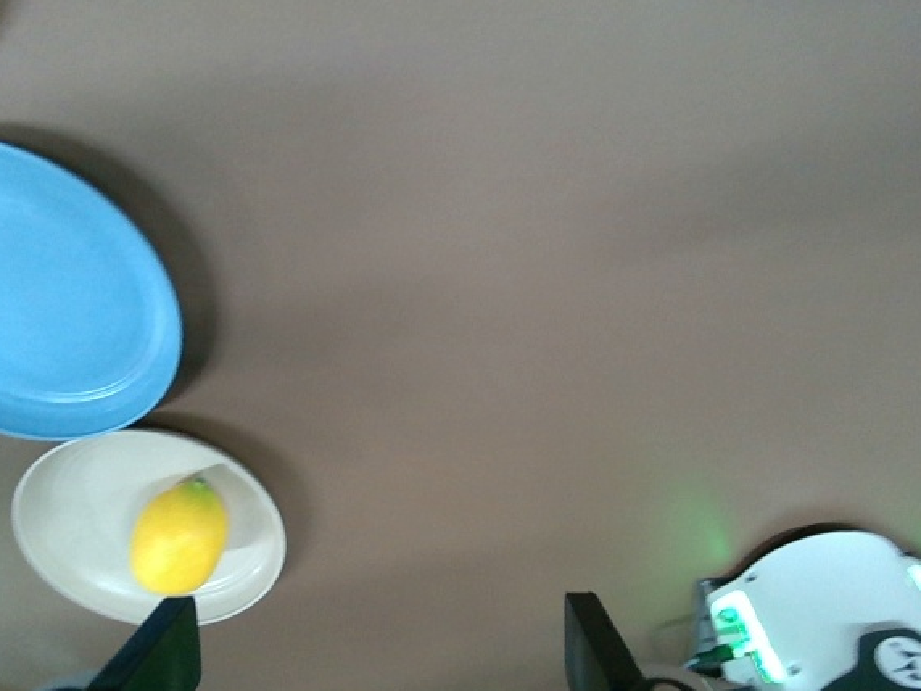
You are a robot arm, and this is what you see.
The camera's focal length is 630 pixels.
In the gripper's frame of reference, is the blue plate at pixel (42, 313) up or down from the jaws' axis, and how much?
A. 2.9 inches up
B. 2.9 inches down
A
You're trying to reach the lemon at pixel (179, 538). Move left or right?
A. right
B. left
B
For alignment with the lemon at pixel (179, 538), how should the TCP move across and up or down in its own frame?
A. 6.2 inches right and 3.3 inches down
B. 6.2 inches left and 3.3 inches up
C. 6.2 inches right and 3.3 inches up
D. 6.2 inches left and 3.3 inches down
D
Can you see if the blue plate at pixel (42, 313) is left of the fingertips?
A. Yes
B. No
A
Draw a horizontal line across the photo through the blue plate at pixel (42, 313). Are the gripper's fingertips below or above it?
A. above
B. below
B
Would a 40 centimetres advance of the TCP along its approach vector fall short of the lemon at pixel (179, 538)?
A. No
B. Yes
A
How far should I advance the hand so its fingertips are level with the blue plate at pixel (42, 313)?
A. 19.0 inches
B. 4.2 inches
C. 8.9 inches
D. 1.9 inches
C
